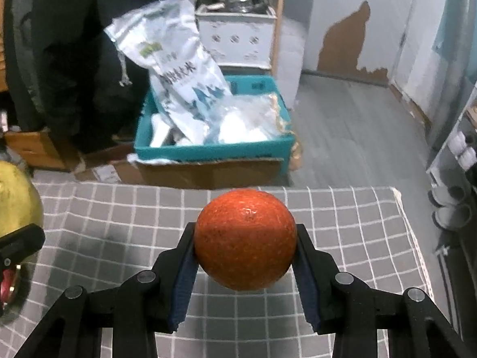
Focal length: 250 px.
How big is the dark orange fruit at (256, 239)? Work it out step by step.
True size ≈ 4.1 cm
Edge pixels: (193, 239), (295, 239)
Size in pixels = 295 - 193 = 102 px
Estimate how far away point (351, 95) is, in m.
1.42
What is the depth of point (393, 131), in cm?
120.1
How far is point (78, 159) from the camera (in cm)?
88.9
